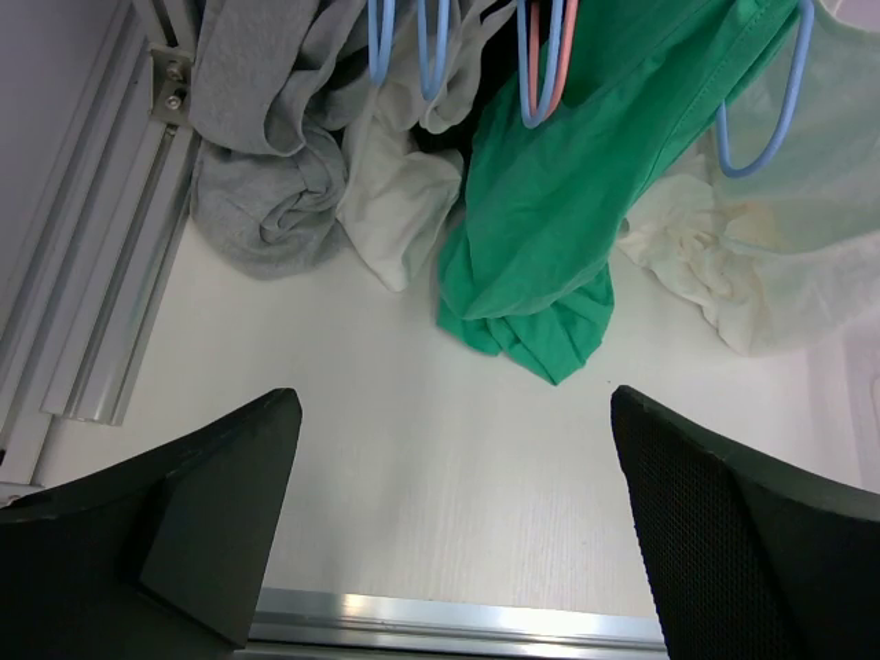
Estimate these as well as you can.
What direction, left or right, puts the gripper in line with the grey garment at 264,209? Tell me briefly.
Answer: I'm going with left.
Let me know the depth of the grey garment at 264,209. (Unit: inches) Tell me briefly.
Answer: Somewhere near 16.3 inches.
